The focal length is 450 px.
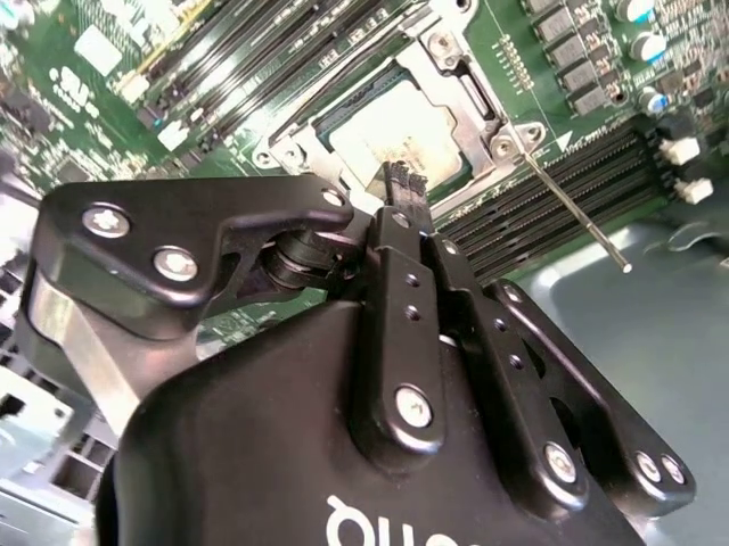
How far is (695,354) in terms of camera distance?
0.506ft

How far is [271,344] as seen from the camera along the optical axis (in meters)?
0.075

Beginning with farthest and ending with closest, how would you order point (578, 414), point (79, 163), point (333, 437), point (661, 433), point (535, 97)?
point (79, 163) > point (535, 97) > point (661, 433) > point (578, 414) > point (333, 437)

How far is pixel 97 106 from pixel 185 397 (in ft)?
0.550

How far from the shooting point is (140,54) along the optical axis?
0.168 m

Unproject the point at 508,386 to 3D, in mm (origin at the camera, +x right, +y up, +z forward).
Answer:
(27, -21, 83)

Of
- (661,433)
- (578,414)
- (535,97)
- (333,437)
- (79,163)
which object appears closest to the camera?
(333,437)

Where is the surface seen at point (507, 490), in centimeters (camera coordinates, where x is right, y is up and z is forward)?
(2.3, -3.5, 7.2)

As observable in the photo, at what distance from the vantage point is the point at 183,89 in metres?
0.170

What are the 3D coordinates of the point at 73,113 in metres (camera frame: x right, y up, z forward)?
(-0.118, 0.065, 0.182)

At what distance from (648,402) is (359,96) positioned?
0.492 feet

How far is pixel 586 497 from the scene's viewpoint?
0.230ft

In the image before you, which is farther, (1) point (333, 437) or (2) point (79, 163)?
(2) point (79, 163)

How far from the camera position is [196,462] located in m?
0.054

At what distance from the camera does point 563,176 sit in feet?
0.616

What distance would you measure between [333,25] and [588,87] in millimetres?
96

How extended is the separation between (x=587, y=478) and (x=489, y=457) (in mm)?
16

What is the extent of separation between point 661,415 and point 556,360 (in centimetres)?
6.8

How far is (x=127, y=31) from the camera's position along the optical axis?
0.536ft

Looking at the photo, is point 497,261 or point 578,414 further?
point 497,261

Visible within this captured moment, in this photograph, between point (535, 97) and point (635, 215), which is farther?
point (635, 215)

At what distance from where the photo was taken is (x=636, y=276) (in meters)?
0.190

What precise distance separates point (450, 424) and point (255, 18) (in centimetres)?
14.9
